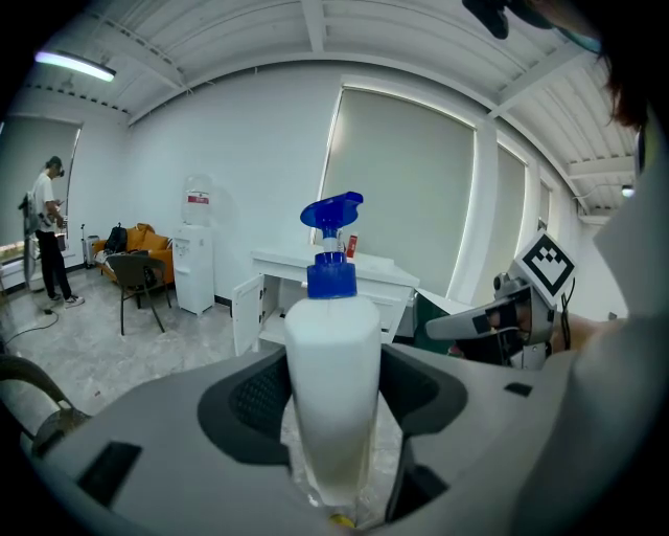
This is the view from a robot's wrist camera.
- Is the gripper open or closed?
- Closed around a bottle
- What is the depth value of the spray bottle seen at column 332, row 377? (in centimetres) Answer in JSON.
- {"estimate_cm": 8}
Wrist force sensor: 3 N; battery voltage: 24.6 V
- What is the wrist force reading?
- The wrist force sensor reads 3 N.
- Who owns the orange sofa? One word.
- Unknown
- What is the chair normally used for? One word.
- Sitting
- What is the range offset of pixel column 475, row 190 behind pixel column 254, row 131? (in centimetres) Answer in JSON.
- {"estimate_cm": 18}
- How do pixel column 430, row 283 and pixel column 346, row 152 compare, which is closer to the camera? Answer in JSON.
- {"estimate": "pixel column 346, row 152"}
